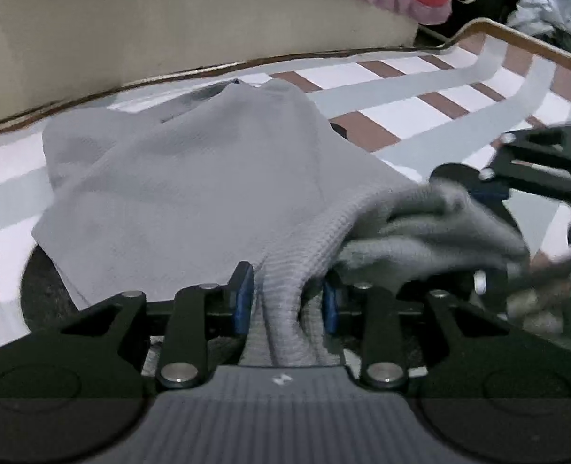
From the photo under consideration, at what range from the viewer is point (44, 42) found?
0.282 meters

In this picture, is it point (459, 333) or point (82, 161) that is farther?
point (82, 161)

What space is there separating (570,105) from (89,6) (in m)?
0.874

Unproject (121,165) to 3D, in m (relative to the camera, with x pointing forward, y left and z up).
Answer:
(0.214, 0.110, 0.043)

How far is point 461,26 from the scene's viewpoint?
2.261 feet

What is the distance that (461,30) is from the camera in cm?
68.5

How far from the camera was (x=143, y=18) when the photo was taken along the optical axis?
339 mm

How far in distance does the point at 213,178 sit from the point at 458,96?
48.5 centimetres

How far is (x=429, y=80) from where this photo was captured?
1.781 ft

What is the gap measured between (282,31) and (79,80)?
305 mm

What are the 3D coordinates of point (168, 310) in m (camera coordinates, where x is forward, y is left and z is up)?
(0.093, 0.032, -0.022)

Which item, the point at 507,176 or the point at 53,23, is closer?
the point at 507,176

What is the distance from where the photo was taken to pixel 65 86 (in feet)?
1.096

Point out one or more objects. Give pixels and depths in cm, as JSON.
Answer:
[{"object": "grey garment", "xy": [181, 198], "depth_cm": 21.9}]

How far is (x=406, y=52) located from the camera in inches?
25.46

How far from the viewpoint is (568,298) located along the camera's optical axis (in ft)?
0.430

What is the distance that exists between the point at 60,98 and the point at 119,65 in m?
0.086

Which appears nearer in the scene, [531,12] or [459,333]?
[459,333]
